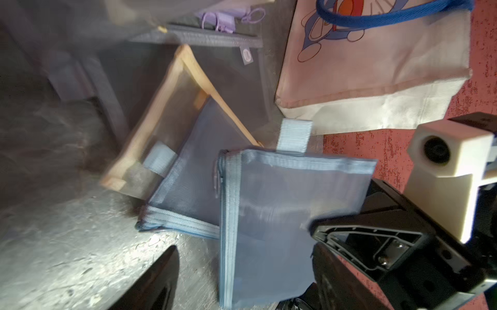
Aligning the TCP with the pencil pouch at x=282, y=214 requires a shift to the right.
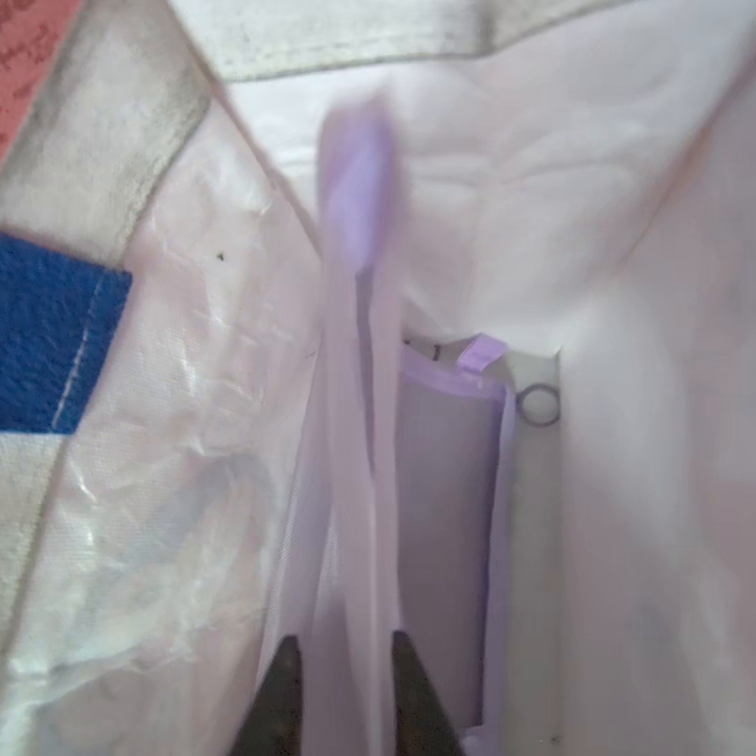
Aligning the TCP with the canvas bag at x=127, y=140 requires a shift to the left.
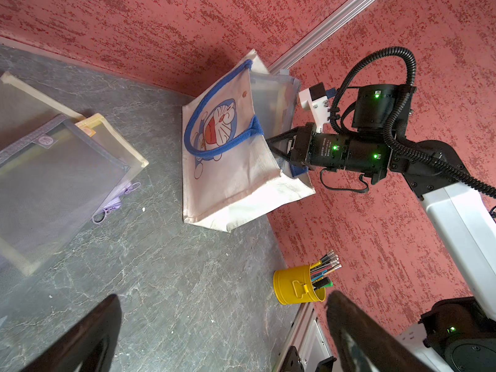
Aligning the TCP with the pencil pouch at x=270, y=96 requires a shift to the right.
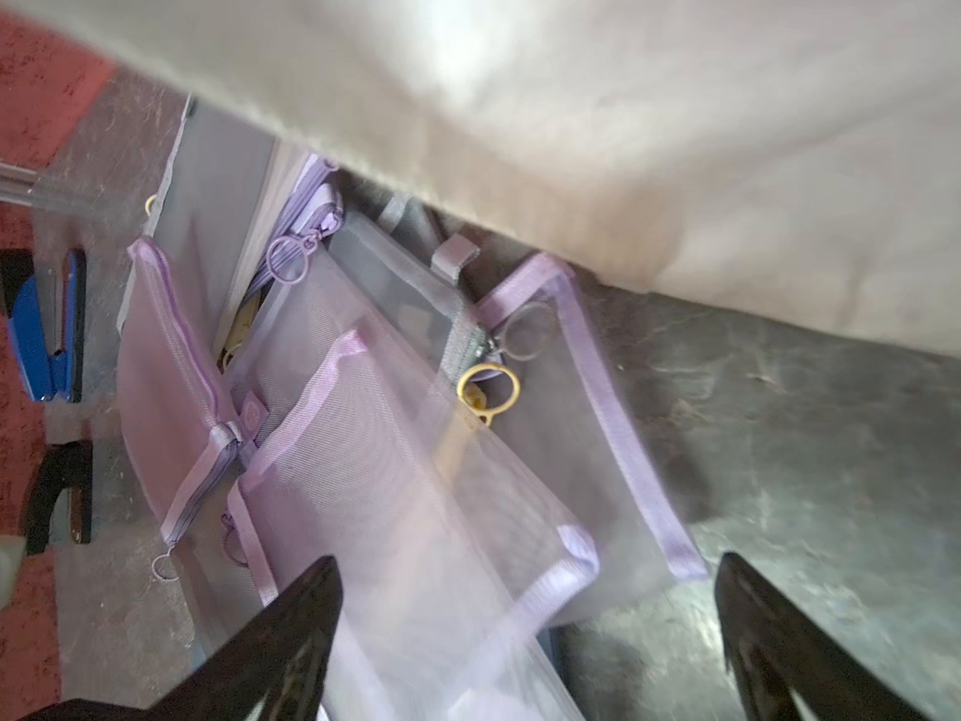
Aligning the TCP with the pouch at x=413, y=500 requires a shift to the left.
